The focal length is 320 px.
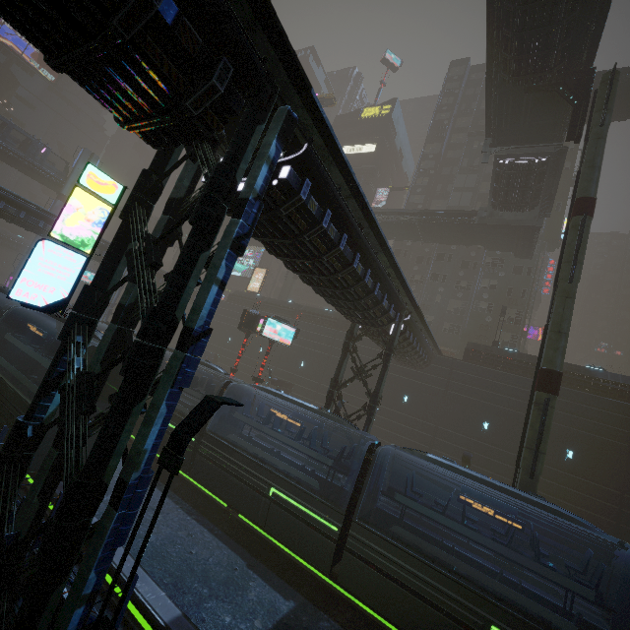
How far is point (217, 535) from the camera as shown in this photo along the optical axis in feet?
43.3

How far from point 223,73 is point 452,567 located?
51.8 feet

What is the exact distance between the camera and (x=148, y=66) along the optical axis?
5160 mm

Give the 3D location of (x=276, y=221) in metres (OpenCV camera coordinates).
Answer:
(-1.10, -2.63, 8.89)

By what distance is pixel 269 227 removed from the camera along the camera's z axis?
955 centimetres

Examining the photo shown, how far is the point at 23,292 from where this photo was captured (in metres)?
6.11

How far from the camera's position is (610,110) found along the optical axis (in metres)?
16.6

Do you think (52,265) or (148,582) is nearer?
(52,265)

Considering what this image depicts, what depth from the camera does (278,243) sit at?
10359mm

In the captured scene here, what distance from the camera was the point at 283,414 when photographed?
47.3 feet

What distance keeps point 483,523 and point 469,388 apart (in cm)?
1672

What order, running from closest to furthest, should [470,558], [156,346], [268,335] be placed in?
[156,346] → [470,558] → [268,335]

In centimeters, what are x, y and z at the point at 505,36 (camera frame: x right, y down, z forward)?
(1114, -1626, 1842)

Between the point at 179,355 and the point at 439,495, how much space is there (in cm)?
2708

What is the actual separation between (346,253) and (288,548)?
1269 centimetres

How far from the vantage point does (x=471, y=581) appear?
37.8 ft

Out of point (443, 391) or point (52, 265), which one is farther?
point (443, 391)

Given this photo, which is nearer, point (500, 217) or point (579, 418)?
point (579, 418)

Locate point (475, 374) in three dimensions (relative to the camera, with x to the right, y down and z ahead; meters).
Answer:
(13.84, 5.12, 27.08)

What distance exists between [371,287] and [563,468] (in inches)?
859

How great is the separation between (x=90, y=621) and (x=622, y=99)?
49918 millimetres

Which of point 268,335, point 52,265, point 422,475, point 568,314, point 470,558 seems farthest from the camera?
point 422,475

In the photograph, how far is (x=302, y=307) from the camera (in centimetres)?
3862
